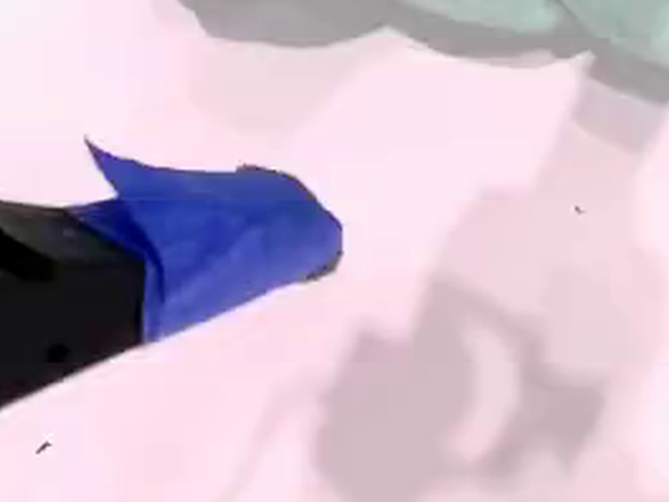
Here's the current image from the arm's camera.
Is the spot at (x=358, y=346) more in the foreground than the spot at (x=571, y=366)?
nope
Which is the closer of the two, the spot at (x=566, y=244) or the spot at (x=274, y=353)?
the spot at (x=566, y=244)
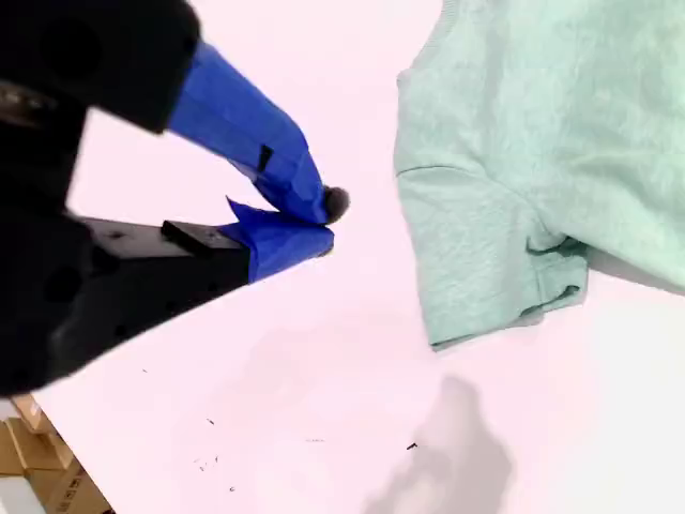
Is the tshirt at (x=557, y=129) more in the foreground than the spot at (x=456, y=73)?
yep
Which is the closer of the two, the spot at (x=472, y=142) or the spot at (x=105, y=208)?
the spot at (x=472, y=142)
